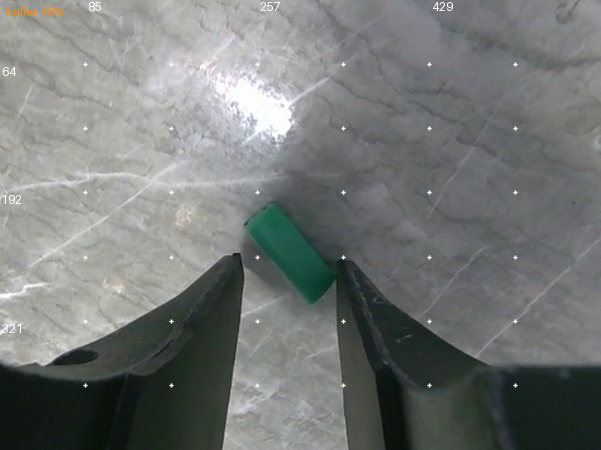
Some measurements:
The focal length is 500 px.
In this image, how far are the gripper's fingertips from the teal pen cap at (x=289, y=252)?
0.6 cm
